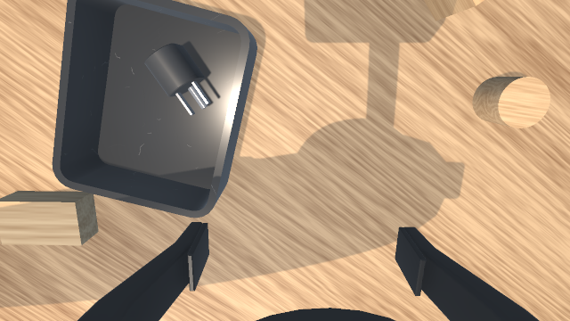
At what distance from the camera does the plug at (177,74) appear in centimetres? A rough figure will do. Spell it out.

twenty centimetres

For this image, determine the depth of the tray at (135,116). (Unit: centimetres) A rough figure will do. Spell it out.

twenty-five centimetres

which of the cylinder at (511,101) and the block at (47,218) does the camera see from farther away

the block

Give me the direct distance from the cylinder at (511,101) to the block at (47,218). (Unit: centimetres) A rough figure will do. Spell it out.

thirty-two centimetres

Depth reading at the point at (2,211) in centimetres? A rough figure will do. Spell it out.

twenty-four centimetres

